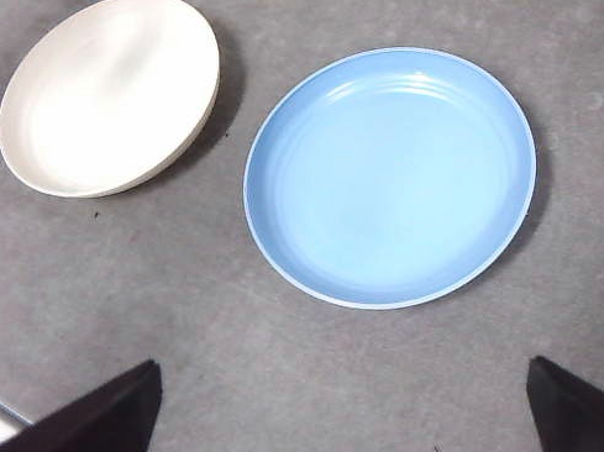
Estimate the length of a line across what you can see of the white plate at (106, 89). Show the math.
Actual size ≈ 20.1 cm
Edges: (10, 169), (210, 26)
Apparent size = √((210 − 10)² + (169 − 26)²) = 246 px
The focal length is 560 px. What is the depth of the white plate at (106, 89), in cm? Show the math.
Distance = focal length × actual size / apparent size = 560 × 20.1 / 246 = 45.8 cm
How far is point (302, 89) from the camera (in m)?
0.420
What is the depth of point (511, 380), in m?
0.335
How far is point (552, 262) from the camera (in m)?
0.357
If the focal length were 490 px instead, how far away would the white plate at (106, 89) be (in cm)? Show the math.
Distance = focal length × actual size / apparent size = 490 × 20.1 / 246 = 40.0 cm
